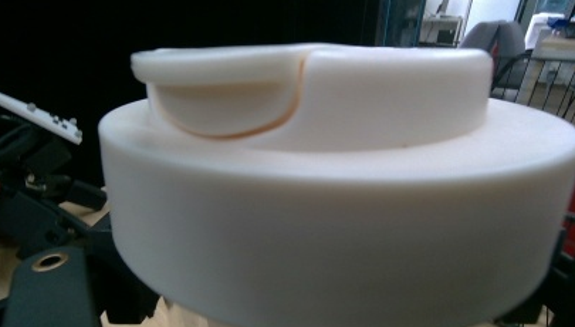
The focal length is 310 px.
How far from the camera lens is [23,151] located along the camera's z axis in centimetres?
22.6

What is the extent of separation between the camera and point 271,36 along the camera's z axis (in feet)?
4.860

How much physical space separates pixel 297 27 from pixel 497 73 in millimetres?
2718

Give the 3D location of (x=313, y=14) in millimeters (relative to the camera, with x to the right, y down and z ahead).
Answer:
(118, -689, 1432)

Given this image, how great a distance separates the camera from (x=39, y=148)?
0.237 m

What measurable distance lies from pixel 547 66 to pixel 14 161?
1.657m

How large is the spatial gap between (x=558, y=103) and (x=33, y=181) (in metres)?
1.681

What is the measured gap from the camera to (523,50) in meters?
3.053

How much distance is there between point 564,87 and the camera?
1241 millimetres

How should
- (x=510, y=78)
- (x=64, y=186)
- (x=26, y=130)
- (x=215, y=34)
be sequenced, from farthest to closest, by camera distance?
(x=510, y=78) → (x=215, y=34) → (x=64, y=186) → (x=26, y=130)

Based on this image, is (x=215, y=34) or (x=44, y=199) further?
(x=215, y=34)

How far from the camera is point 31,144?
9.08 inches

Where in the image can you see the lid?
[337, 179]

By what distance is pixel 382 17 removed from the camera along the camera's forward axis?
1401 millimetres

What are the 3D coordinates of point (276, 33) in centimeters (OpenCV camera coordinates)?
(-5.6, -63.0, 149.4)

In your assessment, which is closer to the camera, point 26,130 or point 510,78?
point 26,130

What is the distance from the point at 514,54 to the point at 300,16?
2.696m

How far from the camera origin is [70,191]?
30.2cm
